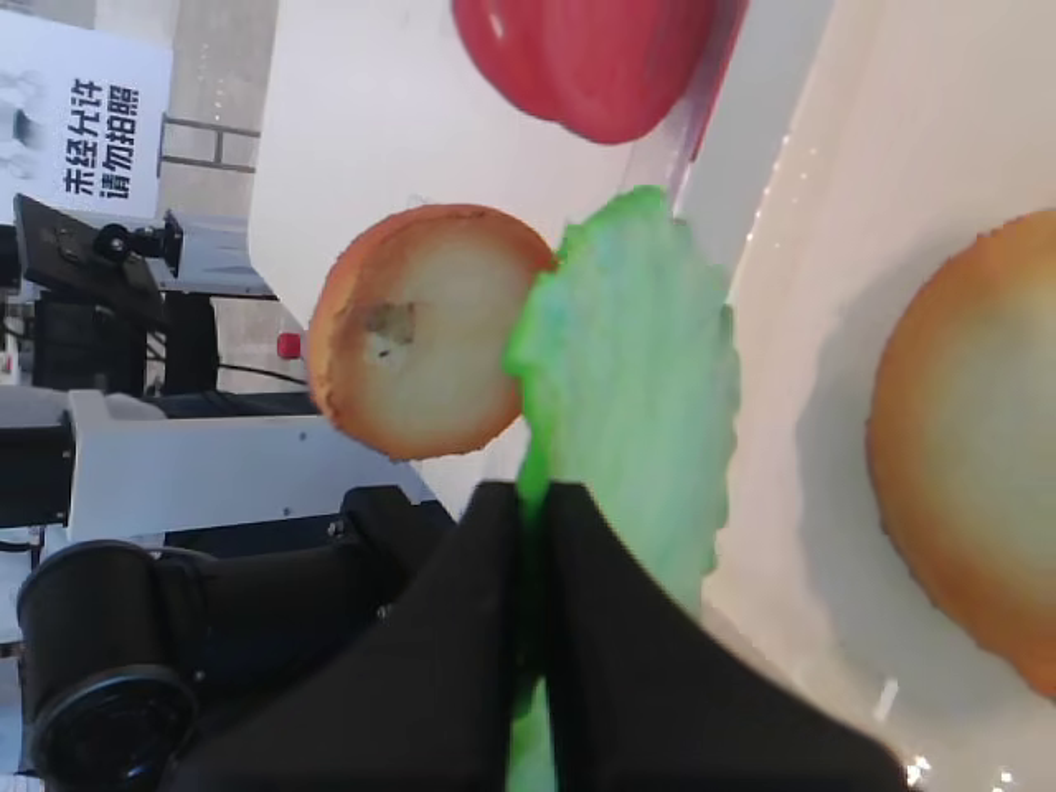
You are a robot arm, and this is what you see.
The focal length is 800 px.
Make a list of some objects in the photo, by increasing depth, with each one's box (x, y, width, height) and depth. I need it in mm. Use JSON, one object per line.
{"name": "bread bun", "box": [868, 211, 188, 485], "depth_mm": 177}
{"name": "white tray", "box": [705, 0, 351, 792], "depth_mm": 203}
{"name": "red tomato", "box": [454, 0, 264, 144], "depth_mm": 223}
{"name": "bread bun", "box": [307, 205, 246, 254], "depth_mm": 264}
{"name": "white tray", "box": [249, 0, 583, 515], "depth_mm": 449}
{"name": "red button", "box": [277, 333, 23, 27], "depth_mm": 941}
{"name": "white paper sign", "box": [0, 12, 172, 211], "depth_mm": 2048}

